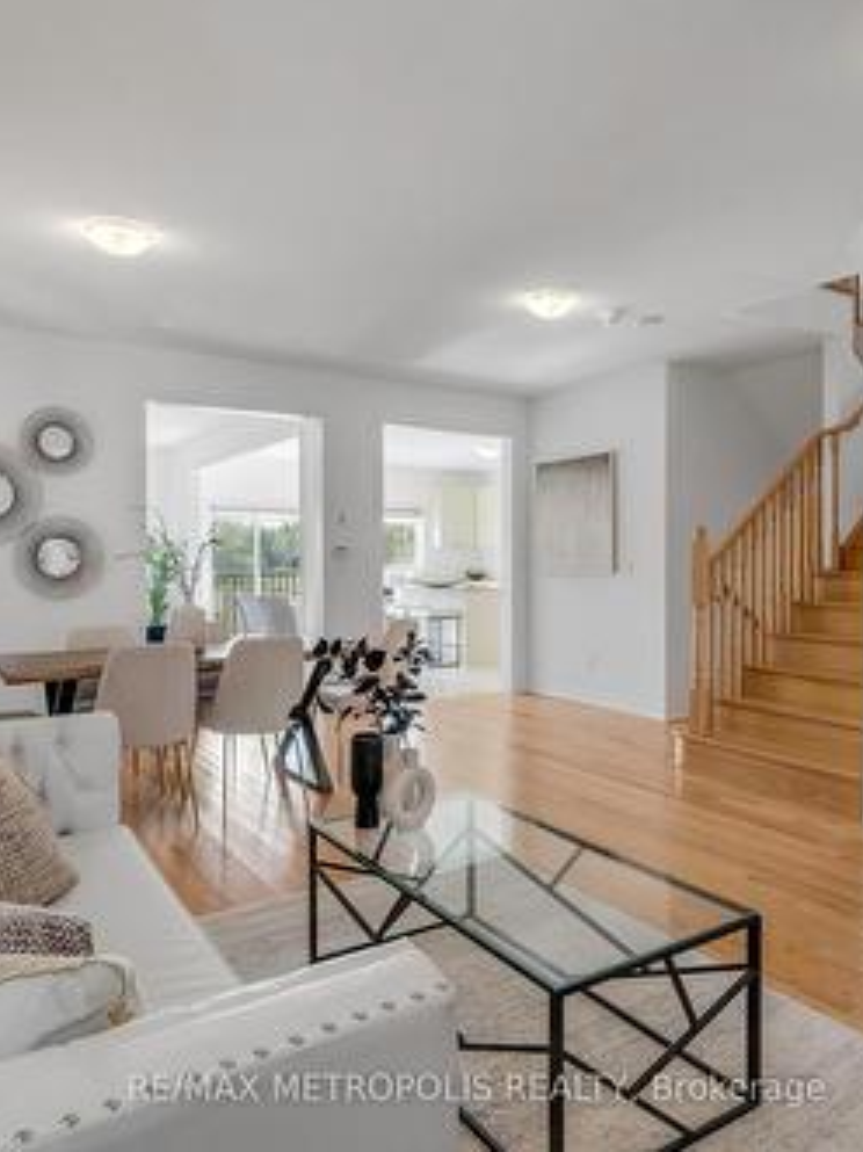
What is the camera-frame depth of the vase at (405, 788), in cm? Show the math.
Edges: (414, 747), (404, 831)
Actual size parallel to the image plane ≈ 23.4 cm
Size in the image = √((414 - 404)² + (831 - 747)²) = 85 px
Focal length ≈ 840 px
Depth = focal length · actual size / size in the image = 840 · 23.4 / 85 = 231.2 cm
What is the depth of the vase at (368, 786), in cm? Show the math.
Edges: (367, 731), (367, 830)
Actual size parallel to the image plane ≈ 28.0 cm
Size in the image = 830 - 731 = 99 px
Depth = focal length · actual size / size in the image = 840 · 28.0 / 99 = 237.6 cm
